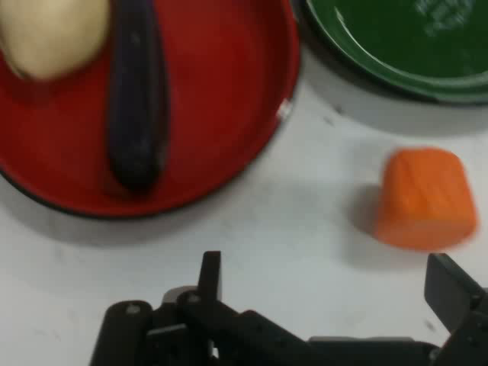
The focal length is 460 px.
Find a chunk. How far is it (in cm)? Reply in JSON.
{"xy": [423, 198], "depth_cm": 25.8}
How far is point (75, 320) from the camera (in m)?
0.309
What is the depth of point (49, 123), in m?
0.353
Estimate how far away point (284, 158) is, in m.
0.331
